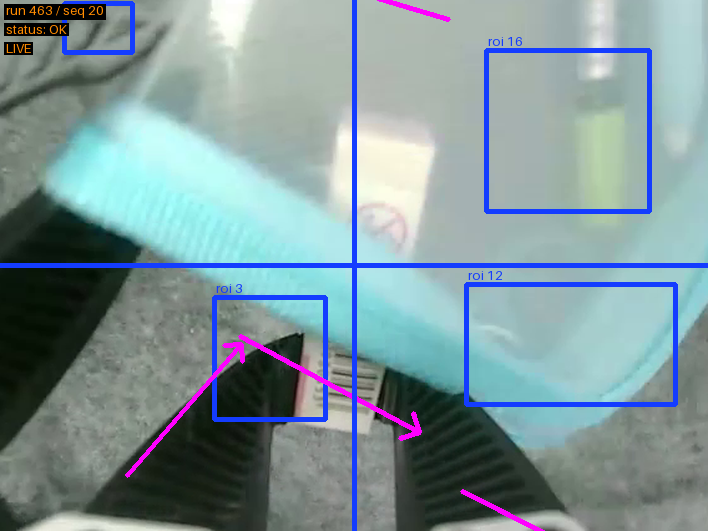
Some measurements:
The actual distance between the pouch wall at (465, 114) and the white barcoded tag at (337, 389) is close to 0.096 m.
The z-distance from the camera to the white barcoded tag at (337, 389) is 0.118 m.
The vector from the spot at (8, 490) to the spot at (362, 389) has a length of 0.218 m.
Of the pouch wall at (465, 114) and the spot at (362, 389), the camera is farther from the pouch wall at (465, 114).
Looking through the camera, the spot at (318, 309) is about 0.104 m away.
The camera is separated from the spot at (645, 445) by 0.224 m.
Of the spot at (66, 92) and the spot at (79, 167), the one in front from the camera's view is the spot at (79, 167).
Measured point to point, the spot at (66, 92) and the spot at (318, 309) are 0.121 m apart.
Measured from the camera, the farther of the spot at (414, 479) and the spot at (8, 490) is the spot at (8, 490).
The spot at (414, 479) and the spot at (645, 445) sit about 0.176 m from each other.
